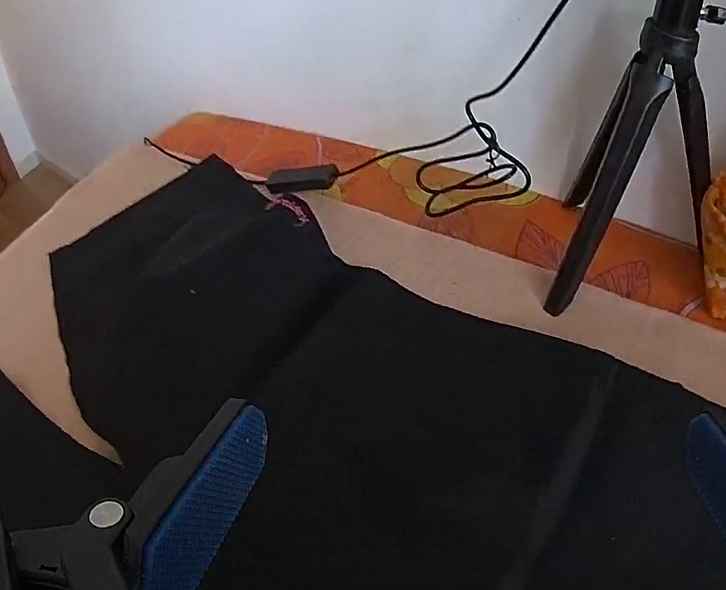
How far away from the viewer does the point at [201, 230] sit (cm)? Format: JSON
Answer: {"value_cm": 38.3}
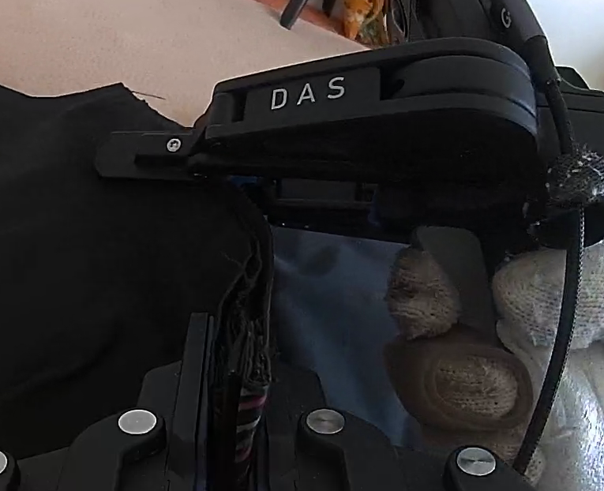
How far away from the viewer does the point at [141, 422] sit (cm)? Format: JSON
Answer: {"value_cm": 7.5}
